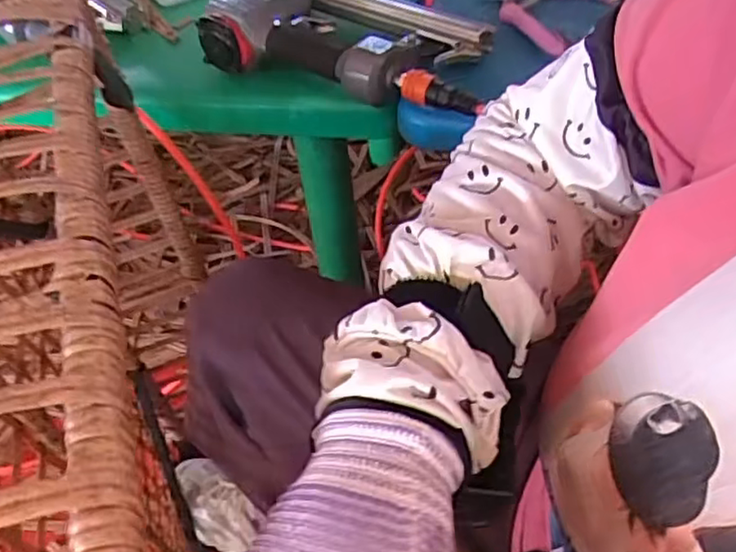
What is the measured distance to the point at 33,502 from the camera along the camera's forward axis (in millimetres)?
192

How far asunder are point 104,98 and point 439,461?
1.429 ft

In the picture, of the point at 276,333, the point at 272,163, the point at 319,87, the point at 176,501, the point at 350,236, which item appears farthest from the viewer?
the point at 272,163

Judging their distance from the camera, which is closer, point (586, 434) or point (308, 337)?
point (586, 434)

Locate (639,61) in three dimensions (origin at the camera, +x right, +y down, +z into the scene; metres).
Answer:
(0.106, -0.084, 0.255)

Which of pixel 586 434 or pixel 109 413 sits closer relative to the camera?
pixel 109 413

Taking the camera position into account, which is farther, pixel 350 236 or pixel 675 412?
pixel 350 236

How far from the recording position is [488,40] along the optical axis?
0.580 metres

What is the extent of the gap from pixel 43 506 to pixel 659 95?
0.256 m

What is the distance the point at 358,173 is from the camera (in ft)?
3.945

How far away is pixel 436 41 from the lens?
0.580 meters

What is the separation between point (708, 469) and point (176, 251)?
0.554 meters

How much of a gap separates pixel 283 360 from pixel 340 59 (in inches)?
10.17

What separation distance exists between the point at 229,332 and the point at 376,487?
1.036ft

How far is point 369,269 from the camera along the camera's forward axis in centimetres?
107.3

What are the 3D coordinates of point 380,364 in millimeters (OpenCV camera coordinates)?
(4, 32, 233)

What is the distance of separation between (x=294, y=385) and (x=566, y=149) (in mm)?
285

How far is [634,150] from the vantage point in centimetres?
27.2

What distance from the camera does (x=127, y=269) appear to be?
26.91 inches

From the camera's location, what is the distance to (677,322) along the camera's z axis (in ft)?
0.681

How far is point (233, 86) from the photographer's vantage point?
23.88 inches

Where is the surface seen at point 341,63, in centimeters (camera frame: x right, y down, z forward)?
(-2.3, -18.2, 55.3)

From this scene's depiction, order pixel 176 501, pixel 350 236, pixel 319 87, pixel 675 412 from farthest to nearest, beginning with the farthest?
1. pixel 350 236
2. pixel 176 501
3. pixel 319 87
4. pixel 675 412
